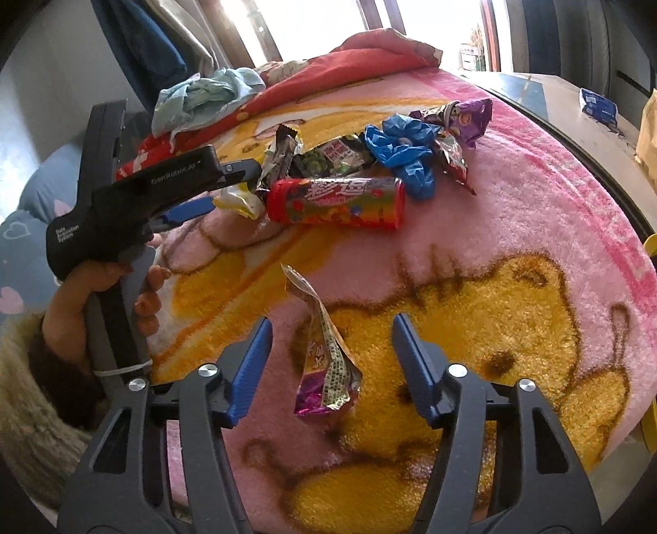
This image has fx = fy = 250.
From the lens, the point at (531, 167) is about 6 in away.
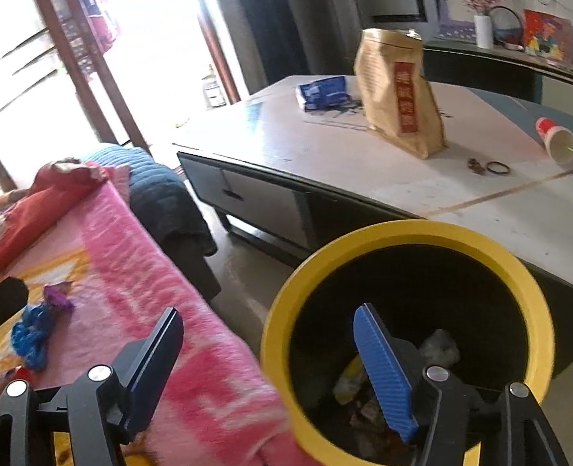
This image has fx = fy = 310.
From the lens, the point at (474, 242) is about 11 in away.
